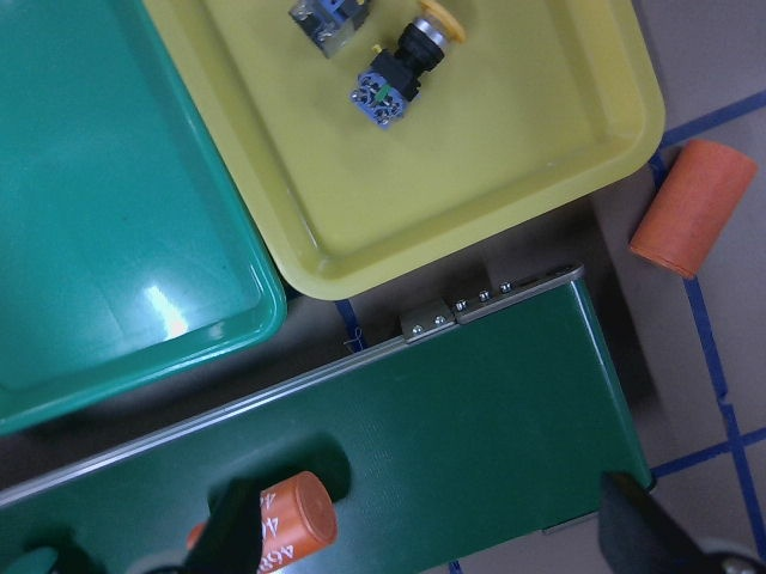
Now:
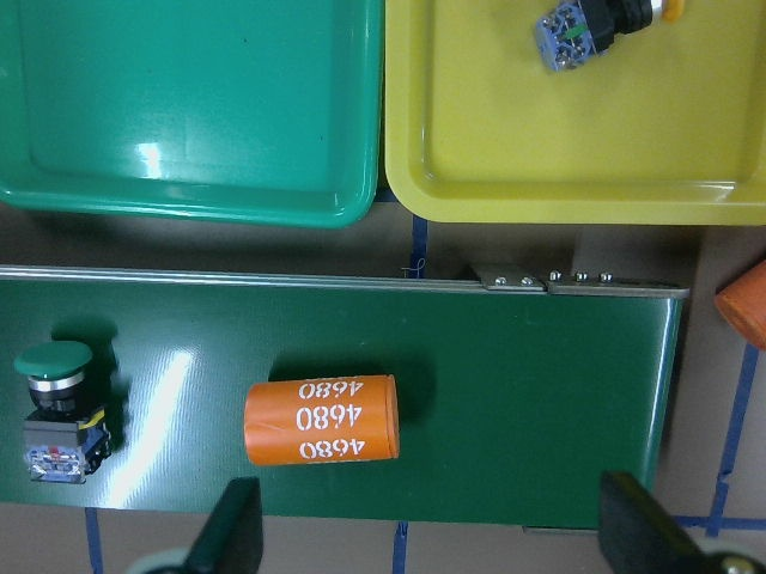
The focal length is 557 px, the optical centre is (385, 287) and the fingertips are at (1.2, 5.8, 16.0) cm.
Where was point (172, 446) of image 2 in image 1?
out of view
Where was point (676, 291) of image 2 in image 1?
[573, 272]
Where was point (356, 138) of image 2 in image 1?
[247, 257]
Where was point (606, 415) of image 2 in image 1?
[567, 410]
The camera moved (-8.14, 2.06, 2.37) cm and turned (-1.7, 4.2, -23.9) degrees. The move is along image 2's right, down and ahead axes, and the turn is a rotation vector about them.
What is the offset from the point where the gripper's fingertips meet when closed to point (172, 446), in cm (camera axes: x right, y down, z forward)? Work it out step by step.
Same point in image 1: out of view, so can't triangulate
Depth ≈ 34.1 cm
Right of the camera = (x − centre x) × depth ÷ focal length = (172 − 385) × 34.1 ÷ 557 = -13.0 cm
Down from the camera = (y − centre y) × depth ÷ focal length = (446 − 287) × 34.1 ÷ 557 = 9.7 cm
From the fingertips = (right, down, depth) − fingertips = (-13.0, 9.7, 34.1) − (1.2, 5.8, 16.0) = (-14.2, 3.9, 18.1) cm
Is that point where the fingertips would close? no
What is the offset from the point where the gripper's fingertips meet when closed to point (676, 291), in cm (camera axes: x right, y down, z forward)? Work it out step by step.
Same point in image 1: (573, 272)
Lens distortion: small
With the camera's turn undone = (573, 272) rotated by (1.7, -4.2, 23.9) degrees = (523, 324)
Shift in x = 523 − 676 = -153 px
Pixels from centre = 523 − 385 = 138 px
Depth = (focal length × move right − pixels from centre × move ahead) ÷ shift = (557 × (-8.14) − 138 × 2.37) ÷ (-153) = (-4533.98 − 327.06) ÷ (-153) = -4861.04 ÷ (-153) = 31.8 cm
Right of the camera = (x − centre x) × depth ÷ focal length = (676 − 385) × 31.8 ÷ 557 = 16.6 cm
Down from the camera = (y − centre y) × depth ÷ focal length = (291 − 287) × 31.8 ÷ 557 = 0.2 cm
From the fingertips = (right, down, depth) − fingertips = (16.6, 0.2, 31.8) − (1.2, 5.8, 16.0) = (15.4, -5.6, 15.8) cm
Is that point where the fingertips would close? no
